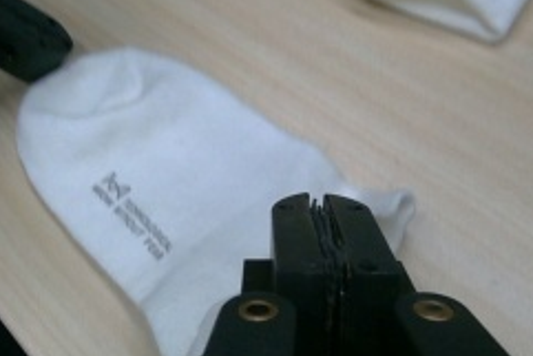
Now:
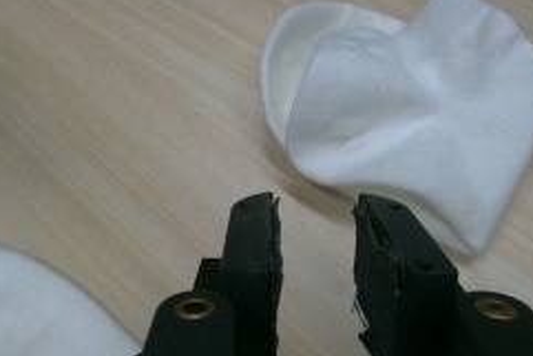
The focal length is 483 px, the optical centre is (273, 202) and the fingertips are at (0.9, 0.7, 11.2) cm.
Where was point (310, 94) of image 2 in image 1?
out of view
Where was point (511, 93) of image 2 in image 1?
out of view
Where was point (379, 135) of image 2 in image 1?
out of view
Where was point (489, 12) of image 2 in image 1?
out of view
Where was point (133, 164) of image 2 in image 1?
[230, 1]
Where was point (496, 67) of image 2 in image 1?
out of view
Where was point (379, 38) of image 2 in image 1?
out of view
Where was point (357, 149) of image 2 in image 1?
out of view
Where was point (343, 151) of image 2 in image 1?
out of view
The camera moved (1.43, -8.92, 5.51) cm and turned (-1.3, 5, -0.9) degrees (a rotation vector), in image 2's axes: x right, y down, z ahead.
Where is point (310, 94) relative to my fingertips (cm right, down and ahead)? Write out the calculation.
Same point in image 1: out of view, so can't triangulate
Depth ≈ 15.1 cm
Right of the camera = (x − centre x) × depth / focal length = (310 − 273) × 15.1 / 483 = 1.2 cm
Down from the camera = (y − centre y) × depth / focal length = (94 − 202) × 15.1 / 483 = -3.4 cm
Offset = (right, down, depth) − fingertips = (1.2, -3.4, 15.1) − (0.9, 0.7, 11.2) = (0.3, -4.1, 3.9) cm
Would closing now pinch that exact spot? no
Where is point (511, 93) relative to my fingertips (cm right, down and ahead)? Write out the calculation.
Same point in image 1: out of view, so can't triangulate
Depth ≈ 16.4 cm
Right of the camera = (x − centre x) × depth / focal length = (511 − 273) × 16.4 / 483 = 8.1 cm
Down from the camera = (y − centre y) × depth / focal length = (93 − 202) × 16.4 / 483 = -3.7 cm
Offset = (right, down, depth) − fingertips = (8.1, -3.7, 16.4) − (0.9, 0.7, 11.2) = (7.2, -4.4, 5.2) cm
Would closing now pinch that exact spot? no
